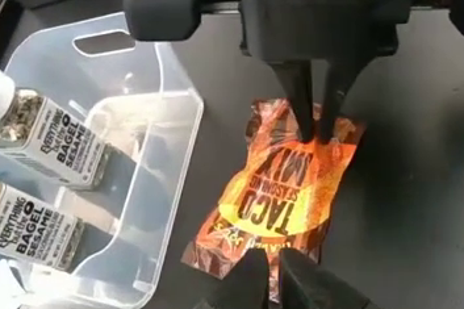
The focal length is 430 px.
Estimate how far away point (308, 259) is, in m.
0.098
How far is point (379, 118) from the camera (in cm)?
26.9
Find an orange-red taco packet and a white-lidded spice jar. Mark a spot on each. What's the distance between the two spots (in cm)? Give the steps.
Orange-red taco packet: pixel (270, 217), depth ~ 25.7 cm
White-lidded spice jar: pixel (24, 126), depth ~ 28.0 cm
Difference across the image ~ 17.0 cm
Depth difference = 28.0 - 25.7 = 2.3 cm
Straight-line distance = sqrt(difference across the image**2 + depth difference**2) = sqrt(17.0**2 + 2.3**2) = 17.2 cm
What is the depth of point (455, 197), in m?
0.232
